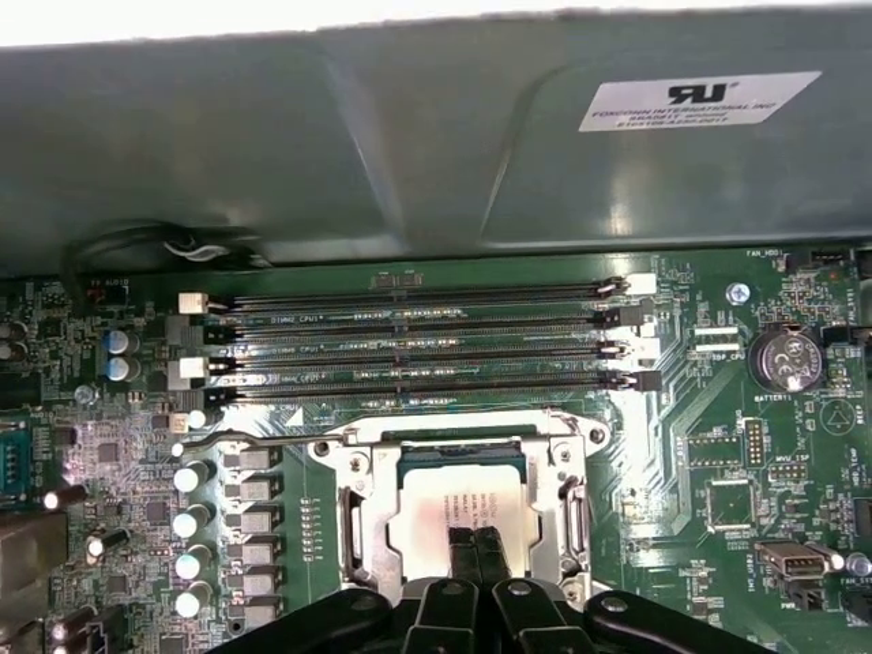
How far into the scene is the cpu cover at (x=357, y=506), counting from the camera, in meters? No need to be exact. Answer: 0.18
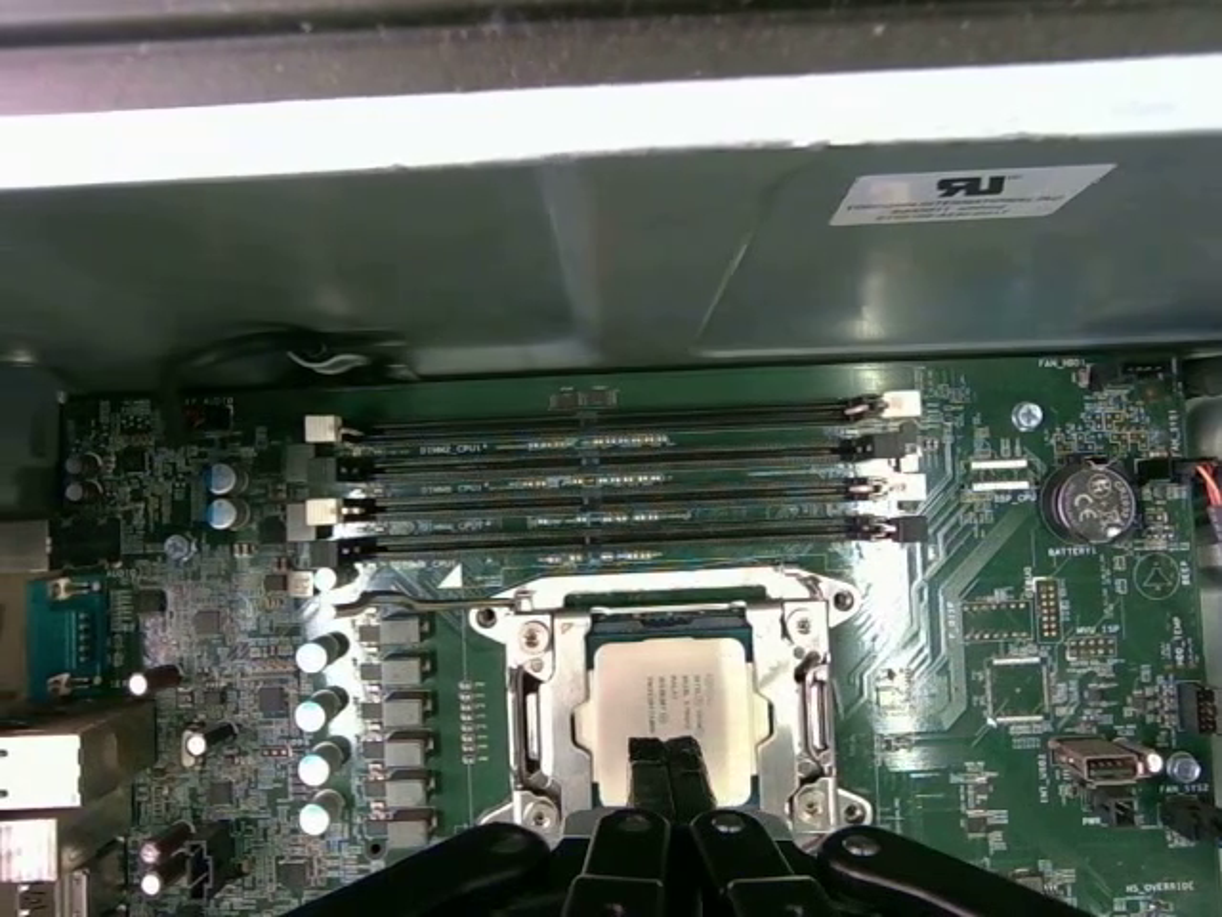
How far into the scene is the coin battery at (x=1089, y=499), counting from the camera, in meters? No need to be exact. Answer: 0.19
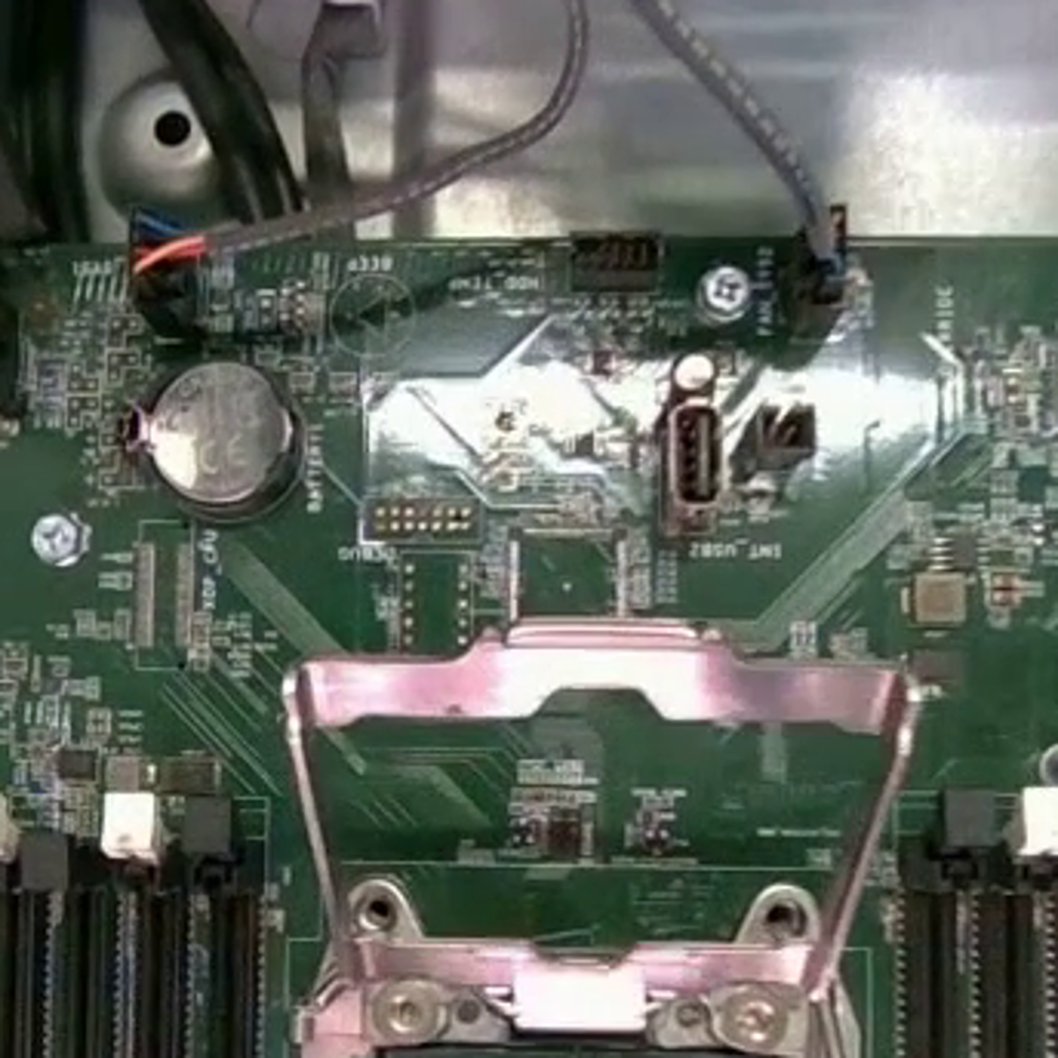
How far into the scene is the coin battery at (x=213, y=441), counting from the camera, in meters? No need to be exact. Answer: 0.17
